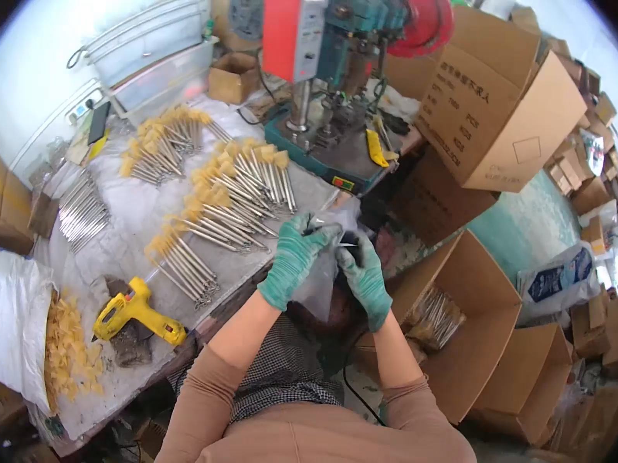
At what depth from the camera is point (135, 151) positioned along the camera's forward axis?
52.8 cm

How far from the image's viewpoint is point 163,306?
40.6 cm

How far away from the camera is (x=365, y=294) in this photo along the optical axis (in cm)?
34.7

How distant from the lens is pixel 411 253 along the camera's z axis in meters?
1.05

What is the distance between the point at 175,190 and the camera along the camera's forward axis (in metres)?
0.53

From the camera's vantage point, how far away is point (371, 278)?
13.89 inches

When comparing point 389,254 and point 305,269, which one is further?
point 389,254

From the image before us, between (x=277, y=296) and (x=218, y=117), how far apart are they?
2.026ft

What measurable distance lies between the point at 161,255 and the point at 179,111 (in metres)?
0.49

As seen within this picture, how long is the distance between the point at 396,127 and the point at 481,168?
295 mm

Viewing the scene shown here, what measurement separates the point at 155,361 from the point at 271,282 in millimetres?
320

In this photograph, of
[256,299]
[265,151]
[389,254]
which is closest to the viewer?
[256,299]

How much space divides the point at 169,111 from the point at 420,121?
0.82 metres

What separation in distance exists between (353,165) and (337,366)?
2.408 ft

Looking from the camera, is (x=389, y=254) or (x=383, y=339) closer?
(x=383, y=339)

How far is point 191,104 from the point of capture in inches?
26.57

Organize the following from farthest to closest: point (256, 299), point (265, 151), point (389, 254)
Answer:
point (389, 254)
point (265, 151)
point (256, 299)

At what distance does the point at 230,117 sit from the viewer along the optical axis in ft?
2.10

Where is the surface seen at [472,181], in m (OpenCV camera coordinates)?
(0.462, -0.147, 0.552)

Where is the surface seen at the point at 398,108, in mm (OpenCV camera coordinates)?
(309, -432, 711)

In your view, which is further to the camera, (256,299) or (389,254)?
(389,254)

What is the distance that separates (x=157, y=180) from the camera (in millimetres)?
522

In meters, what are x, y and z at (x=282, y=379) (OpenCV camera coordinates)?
(-0.058, 0.318, 0.440)
